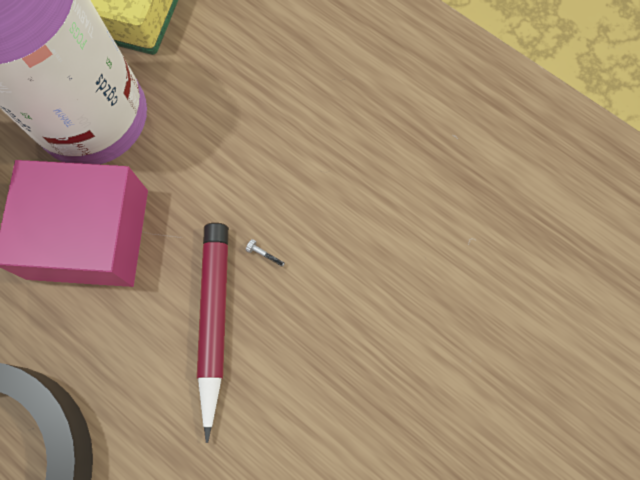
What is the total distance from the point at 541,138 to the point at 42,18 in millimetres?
256

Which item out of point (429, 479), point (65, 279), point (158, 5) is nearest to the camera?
point (429, 479)

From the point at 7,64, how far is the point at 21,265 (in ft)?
0.324

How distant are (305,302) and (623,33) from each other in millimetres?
1322

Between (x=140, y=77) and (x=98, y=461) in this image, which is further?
(x=140, y=77)

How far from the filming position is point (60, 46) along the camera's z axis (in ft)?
0.909

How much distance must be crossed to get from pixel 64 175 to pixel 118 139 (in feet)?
0.130

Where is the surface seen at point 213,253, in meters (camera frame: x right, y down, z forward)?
(-0.055, 0.007, 0.341)

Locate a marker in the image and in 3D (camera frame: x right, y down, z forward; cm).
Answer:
[212, 319], at (-5.4, 4.0, 33.2)

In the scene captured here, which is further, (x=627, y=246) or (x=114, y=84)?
(x=627, y=246)

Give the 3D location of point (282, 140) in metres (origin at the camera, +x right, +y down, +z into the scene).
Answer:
(-0.021, -0.055, 0.372)

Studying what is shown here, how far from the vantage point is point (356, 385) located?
1.096ft

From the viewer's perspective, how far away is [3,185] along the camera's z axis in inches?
14.53

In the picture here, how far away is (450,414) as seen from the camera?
329 millimetres

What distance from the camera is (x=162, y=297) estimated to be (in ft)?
1.146

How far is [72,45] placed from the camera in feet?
0.930

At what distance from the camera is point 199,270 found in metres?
0.353

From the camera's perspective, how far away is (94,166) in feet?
1.088
